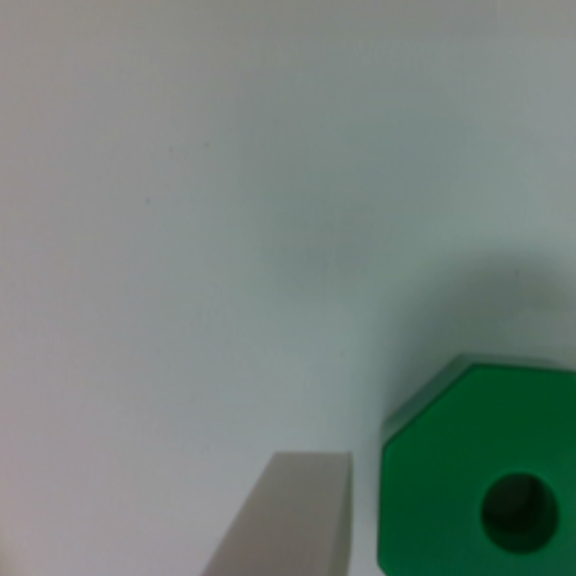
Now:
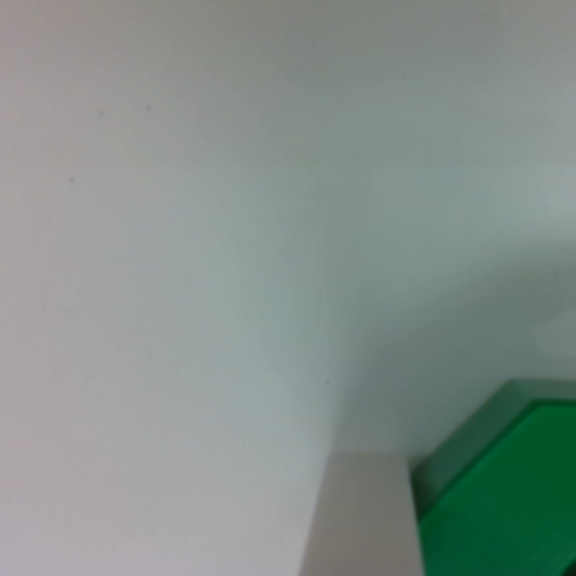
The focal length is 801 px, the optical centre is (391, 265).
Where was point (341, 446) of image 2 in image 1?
[350, 404]
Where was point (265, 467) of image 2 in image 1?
[292, 420]
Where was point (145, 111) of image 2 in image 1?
[201, 149]
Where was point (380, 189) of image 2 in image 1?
[380, 209]
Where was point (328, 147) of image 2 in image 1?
[340, 177]
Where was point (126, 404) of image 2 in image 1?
[187, 372]
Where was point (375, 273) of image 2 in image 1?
[376, 273]
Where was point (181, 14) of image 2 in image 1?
[229, 76]
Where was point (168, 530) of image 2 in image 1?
[218, 467]
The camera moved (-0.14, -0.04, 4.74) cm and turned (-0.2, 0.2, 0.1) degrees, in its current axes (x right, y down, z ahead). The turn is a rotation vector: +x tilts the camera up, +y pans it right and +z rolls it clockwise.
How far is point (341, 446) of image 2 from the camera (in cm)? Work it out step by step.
Same point in image 1: (350, 404)
Lens distortion: small
With the camera's turn undone = (350, 404) rotated by (0.2, -0.2, -0.1) degrees = (347, 401)
Shift in y = 401 − 446 = -45 px
Pixels from centre = 401 − 265 = 136 px
Depth = (focal length × move down − pixels from centre × move ahead) ÷ shift = (801 × (-0.04) − 136 × 4.74) ÷ (-45) = (-32.04 − 644.64) ÷ (-45) = -676.68 ÷ (-45) = 15.0 cm
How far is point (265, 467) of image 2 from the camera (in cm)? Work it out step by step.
Same point in image 1: (292, 420)
Lens distortion: small
With the camera's turn undone = (292, 420) rotated by (0.2, -0.2, -0.1) degrees = (289, 417)
Shift in y = 417 − 467 = -50 px
Pixels from centre = 417 − 265 = 152 px
Depth = (focal length × move down − pixels from centre × move ahead) ÷ shift = (801 × (-0.04) − 152 × 4.74) ÷ (-50) = (-32.04 − 720.48) ÷ (-50) = -752.52 ÷ (-50) = 15.1 cm
